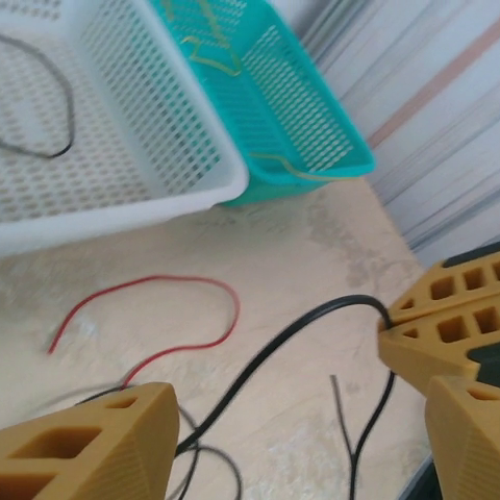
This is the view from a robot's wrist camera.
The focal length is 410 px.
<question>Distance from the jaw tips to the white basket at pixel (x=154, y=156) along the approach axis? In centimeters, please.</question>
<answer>38</answer>
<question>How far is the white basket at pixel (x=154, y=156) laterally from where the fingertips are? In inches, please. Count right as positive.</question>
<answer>-6</answer>
